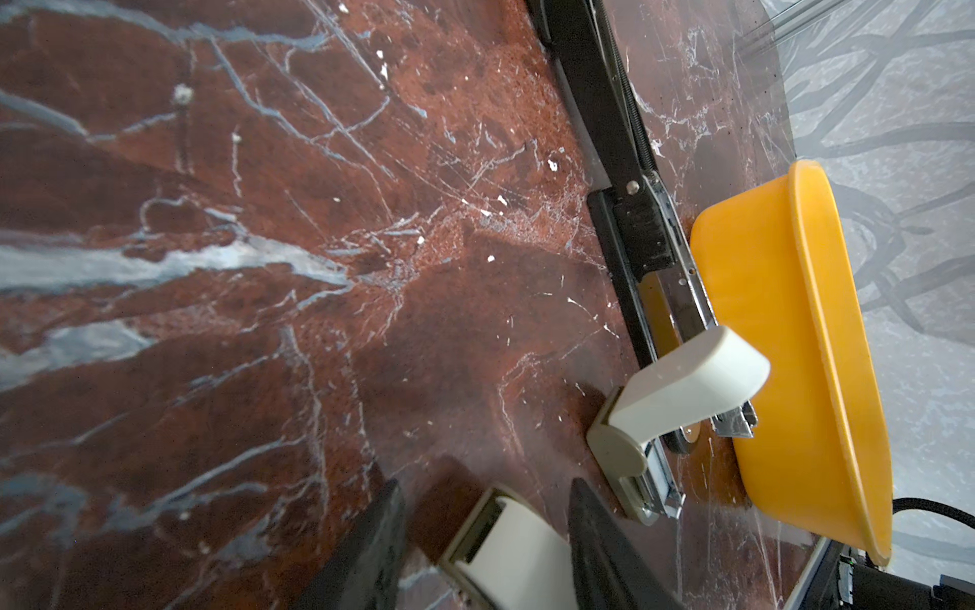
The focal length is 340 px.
(1) Suppose a haze effect is added that grows stronger toward the top of the picture; which of the closed cream mini stapler at (507, 549) or the long black stapler at (644, 233) looks hazier?
Solution: the long black stapler
(2) To focus on the closed cream mini stapler at (507, 549) instead of the long black stapler at (644, 233), should a photographer set the lens nearer or farther?
Solution: nearer
